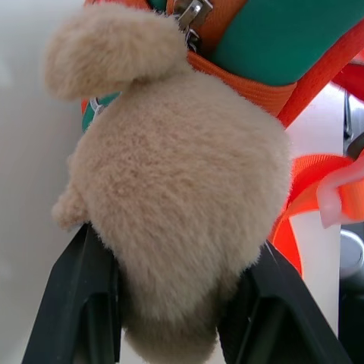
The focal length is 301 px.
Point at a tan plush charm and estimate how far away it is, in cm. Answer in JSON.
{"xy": [180, 190], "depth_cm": 6.1}
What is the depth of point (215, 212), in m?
0.061
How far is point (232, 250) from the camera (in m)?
0.062
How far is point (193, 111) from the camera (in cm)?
6.7
